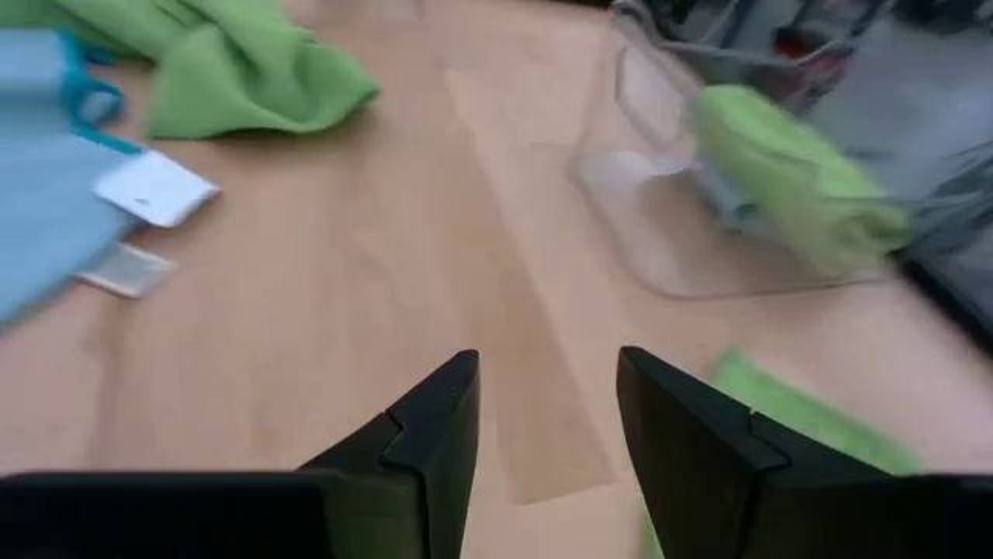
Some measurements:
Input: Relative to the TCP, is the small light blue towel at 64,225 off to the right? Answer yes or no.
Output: no
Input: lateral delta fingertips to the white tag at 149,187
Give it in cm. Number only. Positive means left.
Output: +18
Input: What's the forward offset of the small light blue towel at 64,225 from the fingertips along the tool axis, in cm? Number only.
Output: 12
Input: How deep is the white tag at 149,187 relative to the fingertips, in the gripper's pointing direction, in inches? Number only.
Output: 6
